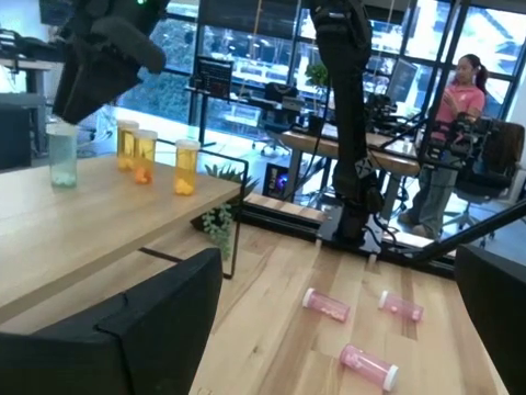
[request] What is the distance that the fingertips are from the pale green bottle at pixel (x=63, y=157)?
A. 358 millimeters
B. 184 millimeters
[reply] A
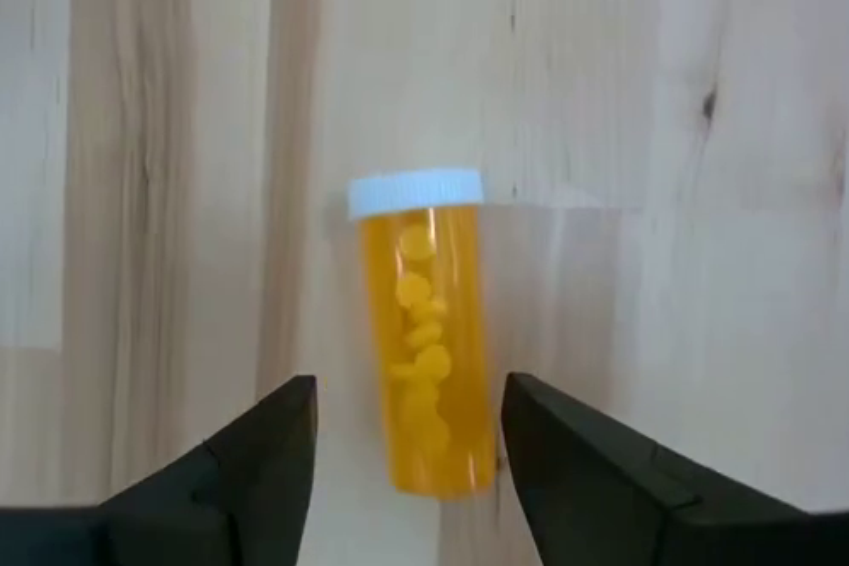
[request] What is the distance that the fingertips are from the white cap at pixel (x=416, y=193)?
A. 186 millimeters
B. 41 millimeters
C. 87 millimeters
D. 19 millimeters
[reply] B
